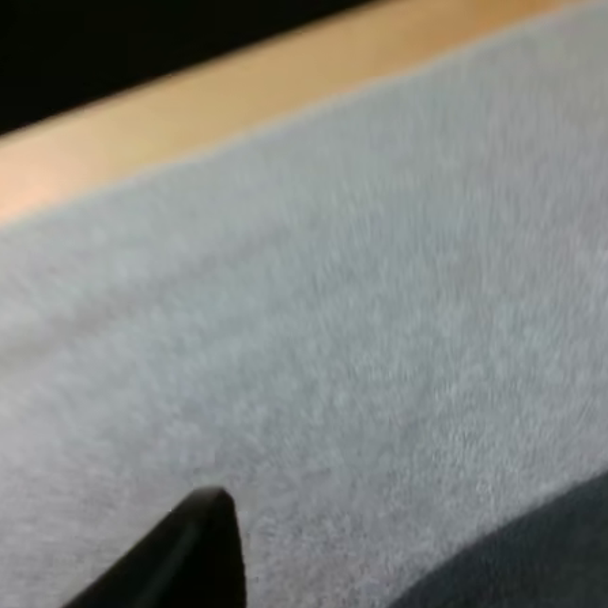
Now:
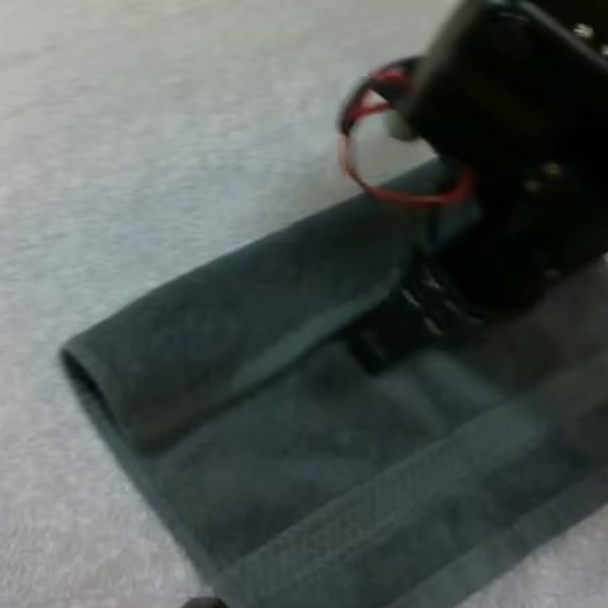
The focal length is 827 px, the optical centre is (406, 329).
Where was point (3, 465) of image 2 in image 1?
out of view
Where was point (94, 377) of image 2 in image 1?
out of view
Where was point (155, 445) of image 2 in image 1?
out of view
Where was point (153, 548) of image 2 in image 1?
out of view
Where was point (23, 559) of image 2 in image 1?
out of view
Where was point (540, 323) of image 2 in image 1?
out of view
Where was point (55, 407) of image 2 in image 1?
out of view
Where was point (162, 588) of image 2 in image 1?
out of view
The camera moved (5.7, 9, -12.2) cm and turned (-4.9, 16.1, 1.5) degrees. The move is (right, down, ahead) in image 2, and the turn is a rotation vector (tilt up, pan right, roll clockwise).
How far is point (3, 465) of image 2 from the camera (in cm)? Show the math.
Same point in image 1: out of view, so can't triangulate
Estimated depth: about 35.2 cm
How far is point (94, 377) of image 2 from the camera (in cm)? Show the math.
Same point in image 1: out of view, so can't triangulate
Estimated depth: about 37.2 cm
